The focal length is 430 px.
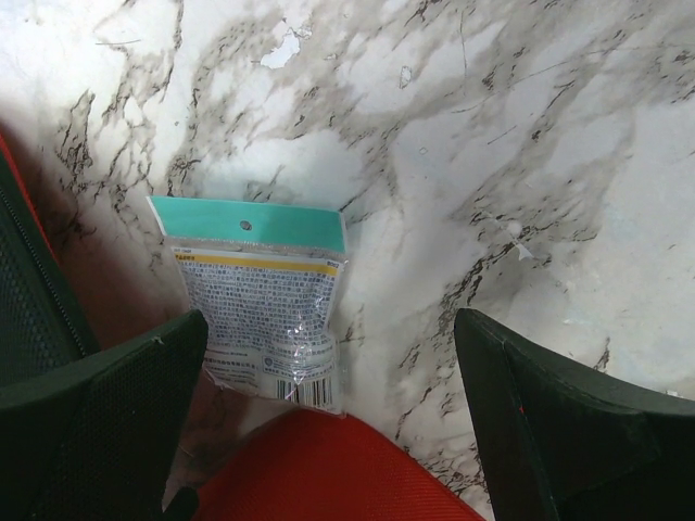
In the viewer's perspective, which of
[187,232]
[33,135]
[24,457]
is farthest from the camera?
[33,135]

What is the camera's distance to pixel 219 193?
17.4 centimetres

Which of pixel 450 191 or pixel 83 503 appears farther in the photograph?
pixel 450 191

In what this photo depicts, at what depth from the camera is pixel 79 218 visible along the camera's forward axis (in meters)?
0.204

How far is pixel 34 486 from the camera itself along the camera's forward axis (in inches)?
2.65

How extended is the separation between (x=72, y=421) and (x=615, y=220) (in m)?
0.152

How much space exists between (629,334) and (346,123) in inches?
4.81

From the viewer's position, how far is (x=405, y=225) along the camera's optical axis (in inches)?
6.11

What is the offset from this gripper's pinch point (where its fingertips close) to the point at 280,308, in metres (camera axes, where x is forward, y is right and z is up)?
(0.014, -0.020, 0.002)

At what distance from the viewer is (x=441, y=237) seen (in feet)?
0.502

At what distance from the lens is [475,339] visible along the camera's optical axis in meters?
0.128

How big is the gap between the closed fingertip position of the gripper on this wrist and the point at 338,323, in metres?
0.033

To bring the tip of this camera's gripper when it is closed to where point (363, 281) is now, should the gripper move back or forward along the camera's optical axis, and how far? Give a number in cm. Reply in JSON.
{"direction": "forward", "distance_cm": 2.1}

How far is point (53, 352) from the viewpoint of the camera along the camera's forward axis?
0.145 m

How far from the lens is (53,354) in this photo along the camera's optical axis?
0.475ft

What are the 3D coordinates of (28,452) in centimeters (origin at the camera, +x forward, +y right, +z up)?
(6.6, -5.0, -2.9)

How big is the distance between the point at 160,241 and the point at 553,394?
0.173m

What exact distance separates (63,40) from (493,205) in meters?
0.180

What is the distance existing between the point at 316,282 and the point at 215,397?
0.349 feet

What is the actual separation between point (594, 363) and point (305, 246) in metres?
0.114

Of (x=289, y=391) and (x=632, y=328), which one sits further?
(x=289, y=391)

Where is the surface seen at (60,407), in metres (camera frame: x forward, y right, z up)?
(0.073, -0.050, -0.024)

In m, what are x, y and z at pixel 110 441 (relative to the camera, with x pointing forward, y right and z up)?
(0.088, -0.050, -0.037)

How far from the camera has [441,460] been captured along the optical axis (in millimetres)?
194

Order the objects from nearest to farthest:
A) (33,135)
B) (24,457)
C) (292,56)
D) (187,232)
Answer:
(24,457), (292,56), (187,232), (33,135)

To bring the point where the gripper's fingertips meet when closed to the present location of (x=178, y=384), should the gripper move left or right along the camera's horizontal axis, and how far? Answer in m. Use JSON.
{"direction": "left", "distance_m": 0.044}
